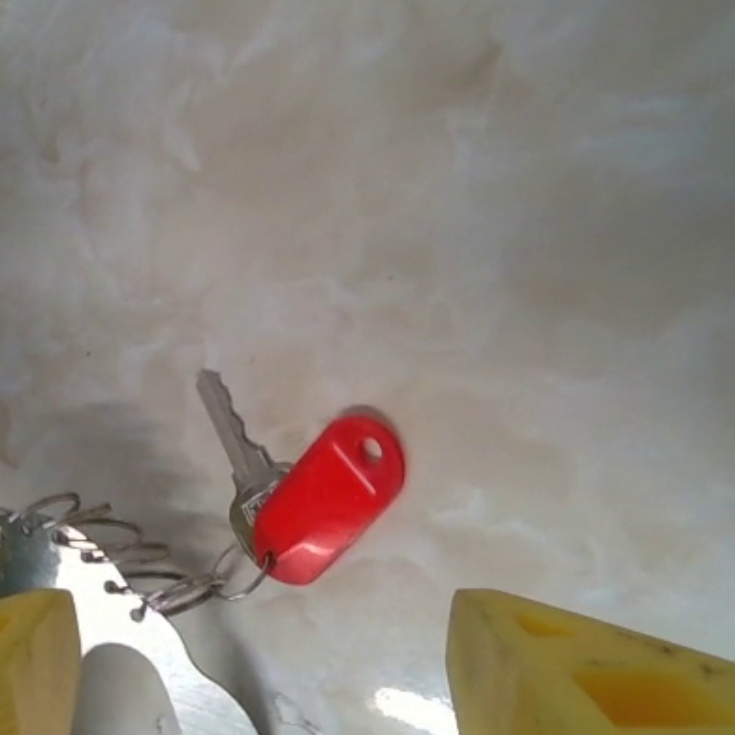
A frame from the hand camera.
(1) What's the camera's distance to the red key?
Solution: Somewhere near 6.4 inches.
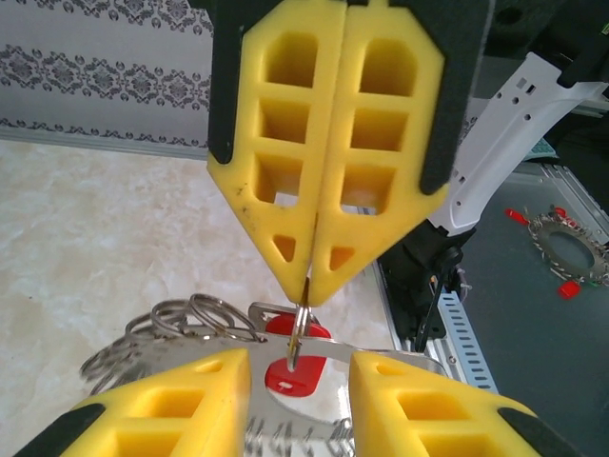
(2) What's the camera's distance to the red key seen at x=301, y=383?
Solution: Somewhere near 5.0 inches.
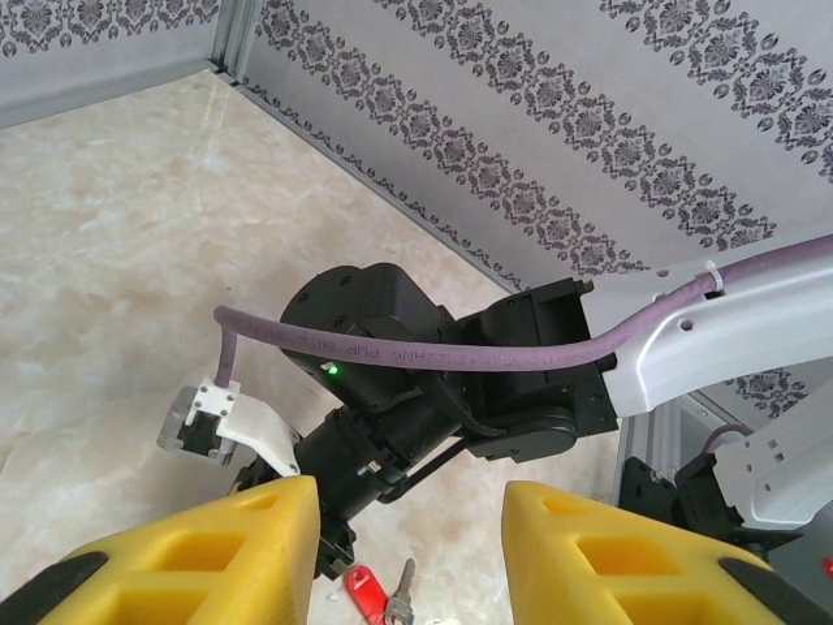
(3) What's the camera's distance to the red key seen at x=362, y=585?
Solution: Somewhere near 14.6 inches.
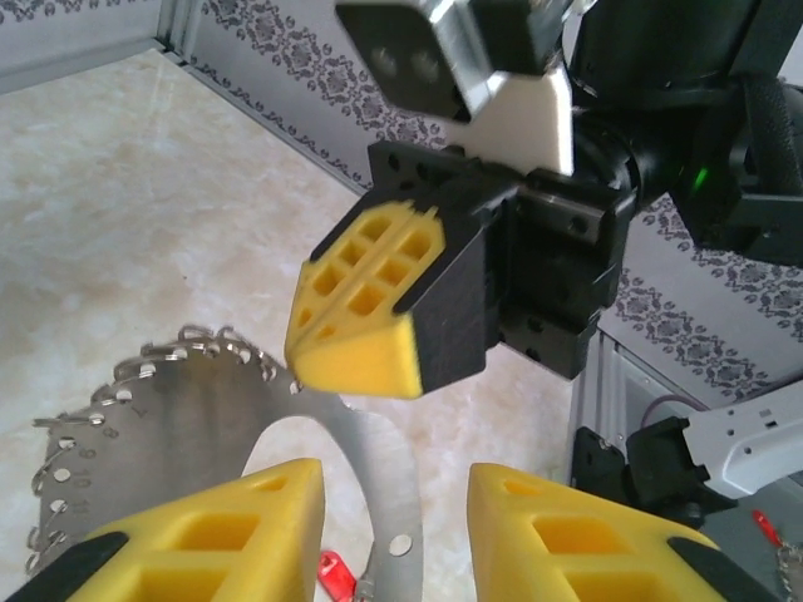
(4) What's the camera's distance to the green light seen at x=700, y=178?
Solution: Somewhere near 8.4 inches.
